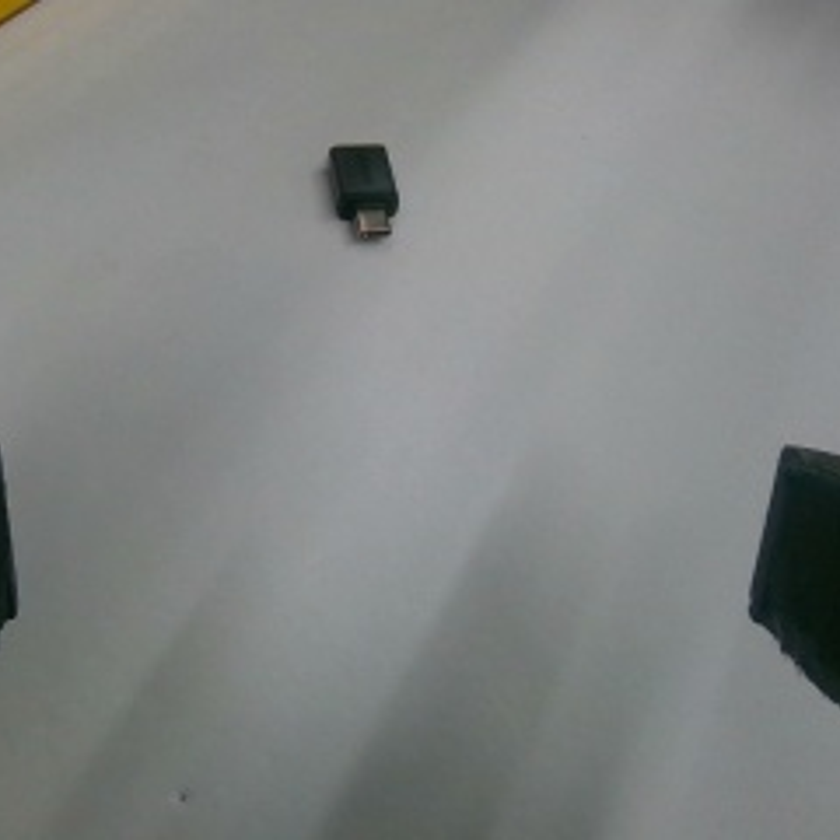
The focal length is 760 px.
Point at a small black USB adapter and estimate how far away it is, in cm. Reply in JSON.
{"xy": [362, 183], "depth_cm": 18.2}
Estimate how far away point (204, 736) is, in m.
0.124
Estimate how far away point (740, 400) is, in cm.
16.8
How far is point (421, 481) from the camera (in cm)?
15.1
